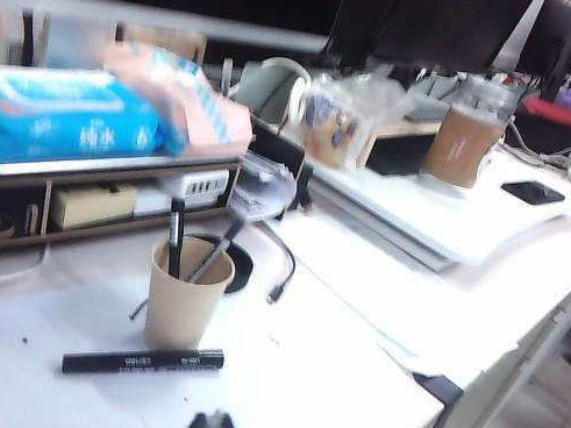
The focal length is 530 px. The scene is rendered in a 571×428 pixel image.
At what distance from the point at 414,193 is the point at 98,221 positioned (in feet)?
1.843

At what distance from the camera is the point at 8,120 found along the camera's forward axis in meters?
0.441

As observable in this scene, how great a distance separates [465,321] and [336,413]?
0.292 m

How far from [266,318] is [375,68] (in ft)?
1.874

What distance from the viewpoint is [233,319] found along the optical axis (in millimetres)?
556

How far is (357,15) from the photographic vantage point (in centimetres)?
85.7

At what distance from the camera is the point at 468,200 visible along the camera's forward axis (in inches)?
38.82

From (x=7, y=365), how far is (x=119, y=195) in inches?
8.24

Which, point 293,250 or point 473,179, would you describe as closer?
point 293,250

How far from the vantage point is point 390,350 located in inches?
23.35

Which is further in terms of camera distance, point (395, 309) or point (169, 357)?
point (395, 309)

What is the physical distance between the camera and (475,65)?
3.909 ft

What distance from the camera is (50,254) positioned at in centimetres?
55.5

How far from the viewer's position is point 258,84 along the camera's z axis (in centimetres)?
95.4

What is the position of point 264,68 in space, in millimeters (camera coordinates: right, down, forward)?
(-38, -261, 948)

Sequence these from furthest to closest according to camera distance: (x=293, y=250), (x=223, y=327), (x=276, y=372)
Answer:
(x=293, y=250)
(x=223, y=327)
(x=276, y=372)

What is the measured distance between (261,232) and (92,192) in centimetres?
26.7

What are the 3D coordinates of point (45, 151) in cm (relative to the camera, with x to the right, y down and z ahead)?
(-21.7, -5.6, 47.4)

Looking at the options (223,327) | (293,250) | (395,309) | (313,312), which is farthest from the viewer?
(293,250)

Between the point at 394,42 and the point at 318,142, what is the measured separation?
0.233 meters

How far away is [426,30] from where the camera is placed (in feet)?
3.259

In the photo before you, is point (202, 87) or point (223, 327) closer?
point (223, 327)

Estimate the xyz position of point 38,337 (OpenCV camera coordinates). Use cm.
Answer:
(-21.3, 10.7, 45.1)
